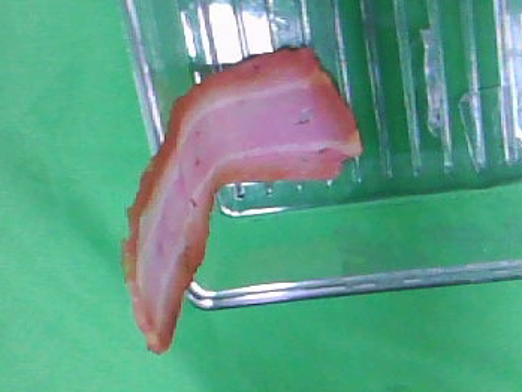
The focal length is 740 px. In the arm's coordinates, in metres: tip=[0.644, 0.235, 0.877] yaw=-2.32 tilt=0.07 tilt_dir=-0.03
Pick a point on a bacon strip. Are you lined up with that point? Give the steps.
Bacon strip: at (269, 118)
Going straight down, the gripper lands at: (264, 54)
Gap right in the image: about 0.003 m
Gap up in the image: about -0.023 m
Image right, in the arm's axes = (cos(yaw), sin(yaw)) = (cos(-2.32), sin(-2.32)) = (-0.681, -0.732)
Image up, in the arm's axes = (-sin(yaw), cos(yaw)) = (0.732, -0.681)
Move = gap right * image right + gap up * image up = 0.003 * (-0.681, -0.732) + (-0.023) * (0.732, -0.681) = (-0.019, 0.013) m
New position = tip + move = (0.644, 0.235) + (-0.019, 0.013) = (0.625, 0.248) m
Length of the move = sqrt((-0.019)^2 + 0.013^2) = 0.023 m
Lined up (within 0.02 m)? 0.023 >= 0.02, so no
